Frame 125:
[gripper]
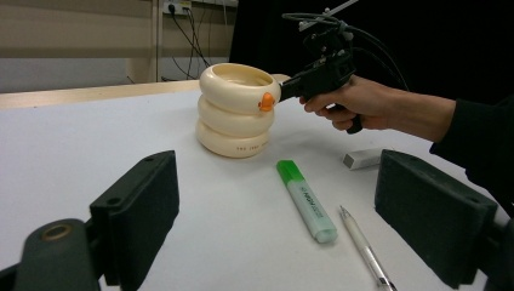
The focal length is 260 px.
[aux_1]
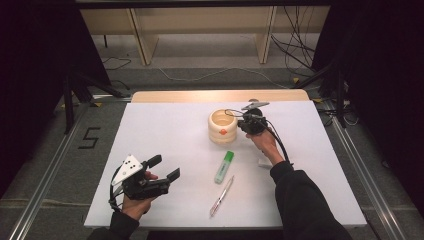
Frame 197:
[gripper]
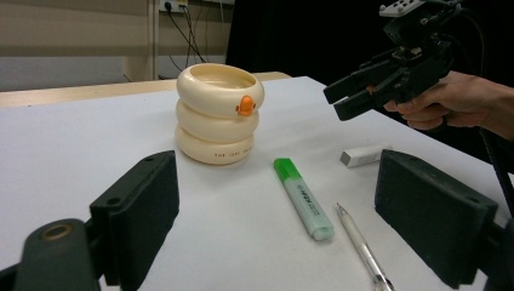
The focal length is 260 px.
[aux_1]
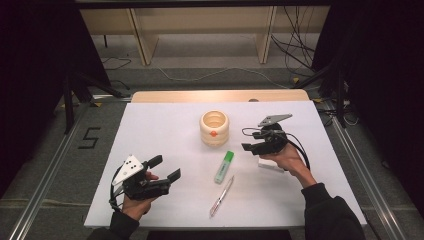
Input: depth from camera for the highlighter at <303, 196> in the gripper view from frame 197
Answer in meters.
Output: 0.289 meters.
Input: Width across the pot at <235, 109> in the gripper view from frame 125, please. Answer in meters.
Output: 0.096 meters.
